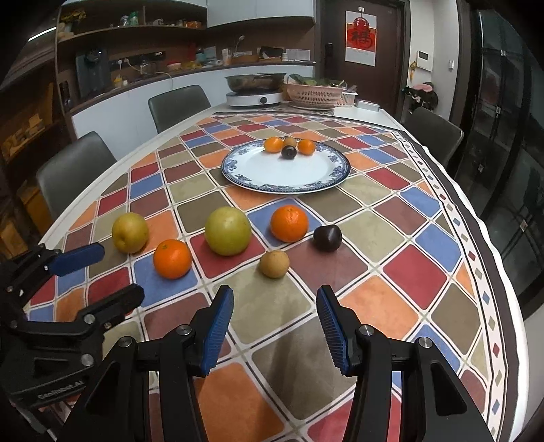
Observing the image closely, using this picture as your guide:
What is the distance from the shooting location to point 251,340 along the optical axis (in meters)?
0.151

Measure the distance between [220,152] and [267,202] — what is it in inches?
8.07

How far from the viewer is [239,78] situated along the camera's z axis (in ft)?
2.135

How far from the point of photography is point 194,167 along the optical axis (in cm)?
36.1

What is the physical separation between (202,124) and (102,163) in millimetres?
494

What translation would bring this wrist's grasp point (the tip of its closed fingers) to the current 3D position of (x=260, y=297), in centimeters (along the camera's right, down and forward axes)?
(-1.4, 1.9, 4.9)

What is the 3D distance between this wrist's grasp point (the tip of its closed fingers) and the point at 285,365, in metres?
0.062

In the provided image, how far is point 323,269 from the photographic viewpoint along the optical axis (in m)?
0.199

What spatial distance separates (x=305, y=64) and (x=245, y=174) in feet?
6.048

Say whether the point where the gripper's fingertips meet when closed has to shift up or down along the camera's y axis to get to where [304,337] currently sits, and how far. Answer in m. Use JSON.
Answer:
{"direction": "down", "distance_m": 0.045}

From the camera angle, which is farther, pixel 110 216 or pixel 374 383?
pixel 110 216

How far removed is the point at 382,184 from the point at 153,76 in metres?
1.612

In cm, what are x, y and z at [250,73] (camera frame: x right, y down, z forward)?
(-22.9, -149.6, 152.0)

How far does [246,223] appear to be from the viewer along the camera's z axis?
0.662 ft

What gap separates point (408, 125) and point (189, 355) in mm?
956

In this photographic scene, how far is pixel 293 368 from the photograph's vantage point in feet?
0.439

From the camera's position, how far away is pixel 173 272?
17.7cm

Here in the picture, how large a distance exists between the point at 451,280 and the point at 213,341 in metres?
0.253

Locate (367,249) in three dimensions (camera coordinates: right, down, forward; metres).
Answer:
(0.101, 0.016, 0.215)

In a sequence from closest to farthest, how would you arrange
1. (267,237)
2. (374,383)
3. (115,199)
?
(374,383), (267,237), (115,199)

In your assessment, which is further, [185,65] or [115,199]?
[185,65]

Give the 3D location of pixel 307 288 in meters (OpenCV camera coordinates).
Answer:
(0.029, 0.049, 0.184)

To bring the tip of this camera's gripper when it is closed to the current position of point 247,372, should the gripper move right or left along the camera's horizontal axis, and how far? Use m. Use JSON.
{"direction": "left", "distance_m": 0.022}

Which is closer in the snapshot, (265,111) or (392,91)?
(265,111)

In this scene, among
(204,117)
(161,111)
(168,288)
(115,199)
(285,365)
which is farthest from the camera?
(161,111)

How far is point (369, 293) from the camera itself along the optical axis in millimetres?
177

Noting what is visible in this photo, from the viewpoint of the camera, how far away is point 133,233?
194 millimetres
